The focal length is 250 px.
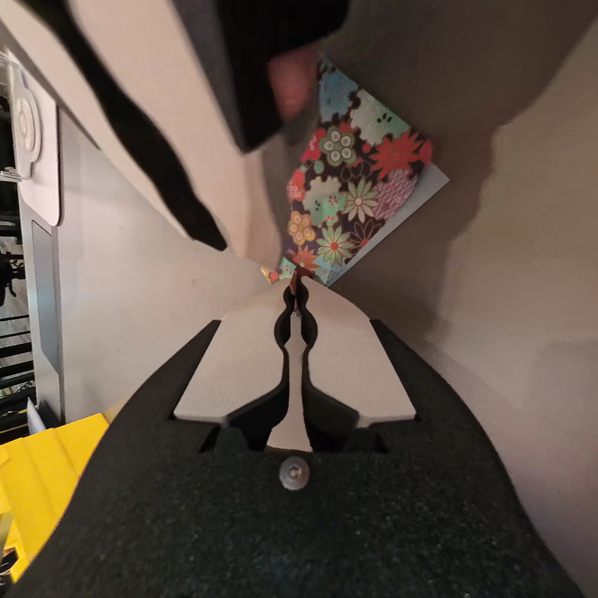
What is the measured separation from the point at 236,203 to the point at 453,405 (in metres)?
0.080

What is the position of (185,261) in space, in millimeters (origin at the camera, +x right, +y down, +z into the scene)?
(-92, -30, 203)

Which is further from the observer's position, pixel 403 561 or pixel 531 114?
pixel 531 114

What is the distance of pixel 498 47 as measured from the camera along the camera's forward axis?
0.088 meters

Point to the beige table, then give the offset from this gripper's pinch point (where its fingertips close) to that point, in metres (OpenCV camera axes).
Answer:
[145,291], offset (-0.148, 0.002, 0.101)

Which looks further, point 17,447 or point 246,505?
point 17,447

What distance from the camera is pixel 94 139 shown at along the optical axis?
91 millimetres

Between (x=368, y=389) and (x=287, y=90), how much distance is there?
0.263 ft

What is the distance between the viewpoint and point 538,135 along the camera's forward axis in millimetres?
86

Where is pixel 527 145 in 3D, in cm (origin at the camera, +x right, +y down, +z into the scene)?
(8.0, -5.4, 8.8)

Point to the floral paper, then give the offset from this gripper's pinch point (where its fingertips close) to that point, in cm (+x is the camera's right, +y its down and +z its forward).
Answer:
(349,194), offset (2.6, -4.1, -2.0)

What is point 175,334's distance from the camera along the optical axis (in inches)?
8.92

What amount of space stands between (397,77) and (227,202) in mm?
96

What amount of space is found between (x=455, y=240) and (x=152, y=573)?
12.7 cm

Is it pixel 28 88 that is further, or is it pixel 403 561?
pixel 28 88

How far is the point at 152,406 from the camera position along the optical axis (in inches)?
2.56

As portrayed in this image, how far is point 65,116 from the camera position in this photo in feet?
0.928

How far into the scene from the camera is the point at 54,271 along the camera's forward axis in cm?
38.3

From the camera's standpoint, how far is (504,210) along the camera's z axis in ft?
0.307
